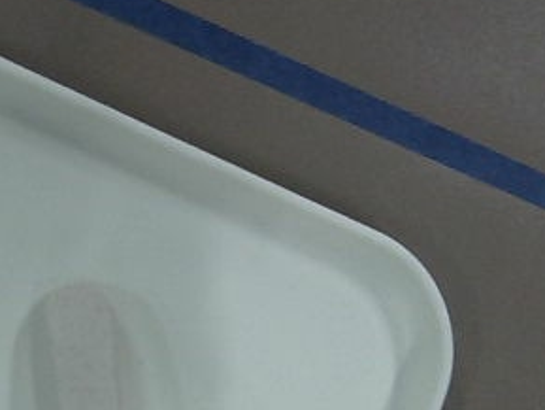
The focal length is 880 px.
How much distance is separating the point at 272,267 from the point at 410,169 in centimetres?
5.0

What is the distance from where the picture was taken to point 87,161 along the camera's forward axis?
228mm

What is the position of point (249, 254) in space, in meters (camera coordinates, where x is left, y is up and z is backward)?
(0.006, -0.013, -0.237)

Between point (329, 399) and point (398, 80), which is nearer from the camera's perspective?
point (329, 399)

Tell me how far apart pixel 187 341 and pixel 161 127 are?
0.188 ft

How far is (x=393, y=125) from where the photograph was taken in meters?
0.255

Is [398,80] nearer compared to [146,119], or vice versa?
[146,119]

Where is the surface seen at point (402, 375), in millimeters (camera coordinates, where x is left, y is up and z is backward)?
(-36, -47, -242)

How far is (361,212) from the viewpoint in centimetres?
24.9

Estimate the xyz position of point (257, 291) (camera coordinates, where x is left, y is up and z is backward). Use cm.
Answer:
(0.4, -2.3, -23.6)

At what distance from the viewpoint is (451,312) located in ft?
0.830

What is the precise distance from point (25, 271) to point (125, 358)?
0.111ft

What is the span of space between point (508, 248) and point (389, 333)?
4.6 cm

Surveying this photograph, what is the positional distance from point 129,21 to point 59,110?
33 mm

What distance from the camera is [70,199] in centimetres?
22.5

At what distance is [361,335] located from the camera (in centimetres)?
24.2

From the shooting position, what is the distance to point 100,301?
0.223 metres

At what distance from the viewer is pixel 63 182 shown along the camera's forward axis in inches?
8.88

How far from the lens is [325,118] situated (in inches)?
9.83

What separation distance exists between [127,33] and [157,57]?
0.40 inches
